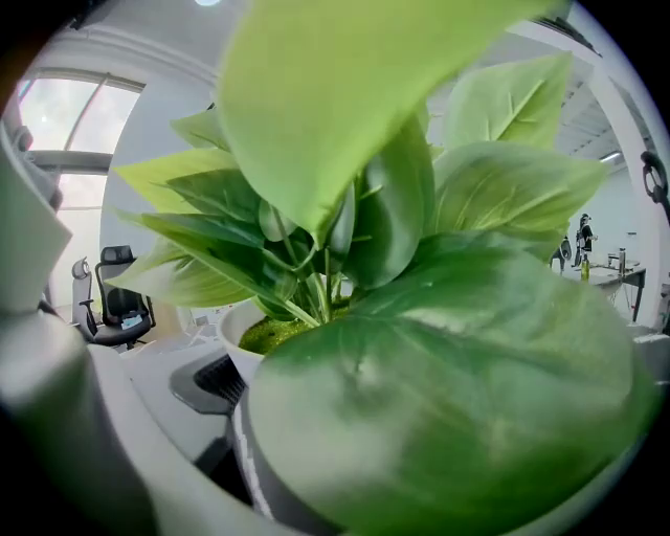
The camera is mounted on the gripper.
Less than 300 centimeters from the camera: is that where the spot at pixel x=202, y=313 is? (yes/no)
yes

